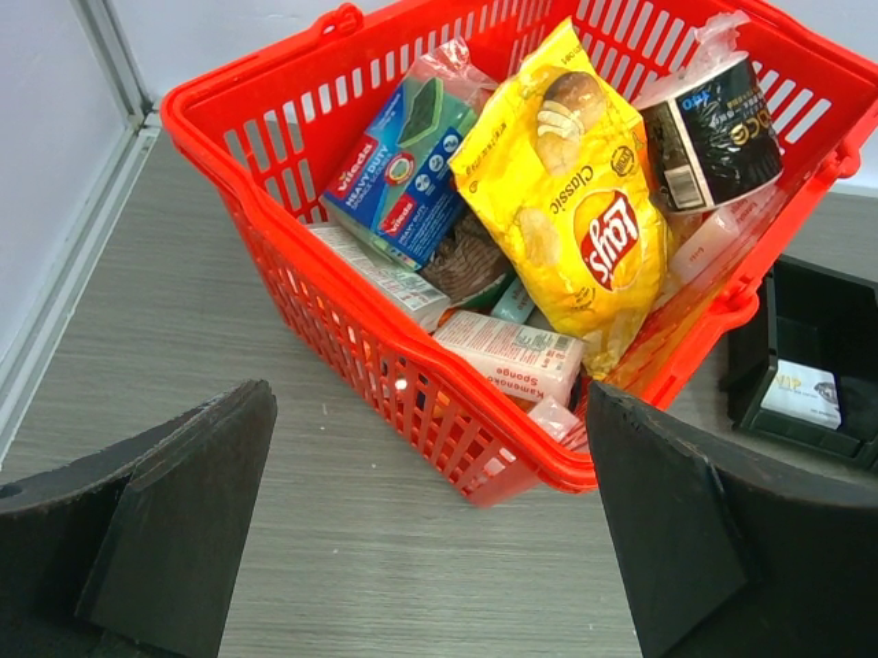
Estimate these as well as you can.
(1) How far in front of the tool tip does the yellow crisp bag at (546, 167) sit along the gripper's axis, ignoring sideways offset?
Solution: Estimated 268 millimeters.
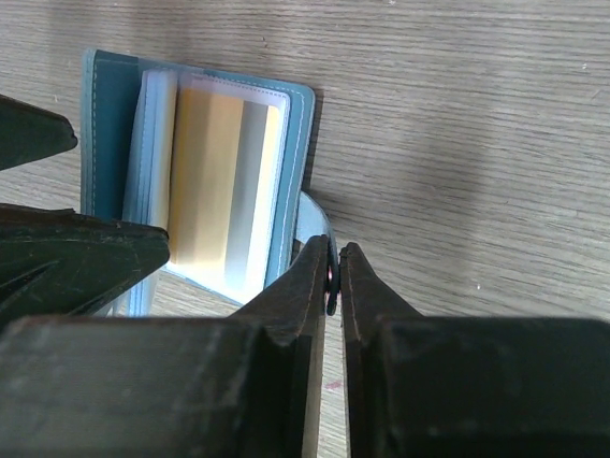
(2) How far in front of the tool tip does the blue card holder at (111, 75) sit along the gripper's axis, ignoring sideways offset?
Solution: Estimated 64 millimeters.
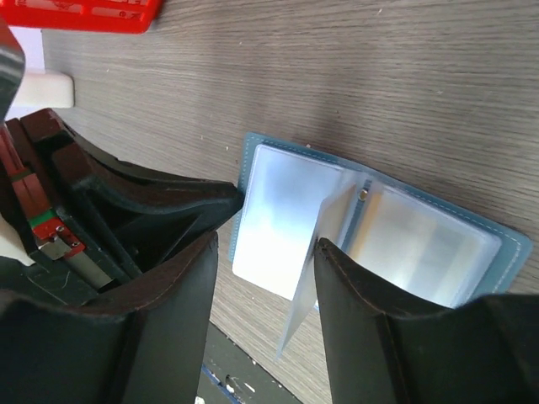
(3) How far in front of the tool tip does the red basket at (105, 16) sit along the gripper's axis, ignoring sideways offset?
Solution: Estimated 205 millimeters.
